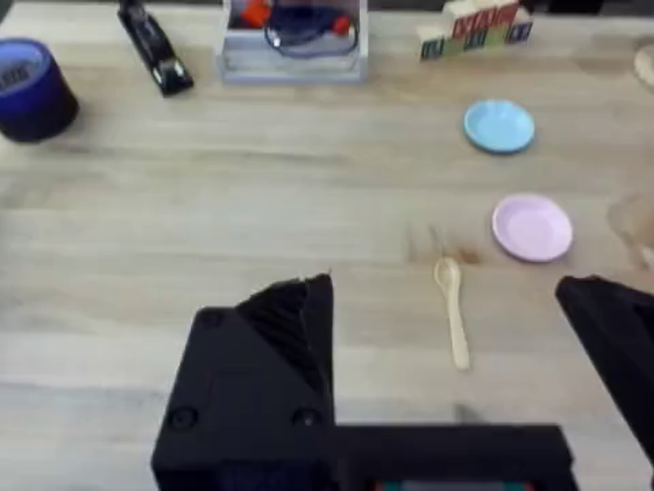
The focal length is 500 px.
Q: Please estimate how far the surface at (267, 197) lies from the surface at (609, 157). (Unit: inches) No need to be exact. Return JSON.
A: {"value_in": 15}
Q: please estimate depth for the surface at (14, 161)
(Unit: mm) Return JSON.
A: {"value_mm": 564}
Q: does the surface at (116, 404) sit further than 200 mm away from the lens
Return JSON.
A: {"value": true}
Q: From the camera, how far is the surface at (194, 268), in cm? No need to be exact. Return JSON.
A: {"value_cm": 49}
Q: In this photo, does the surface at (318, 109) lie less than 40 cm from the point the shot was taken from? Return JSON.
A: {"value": false}
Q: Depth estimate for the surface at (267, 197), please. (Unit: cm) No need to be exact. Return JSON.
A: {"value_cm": 53}
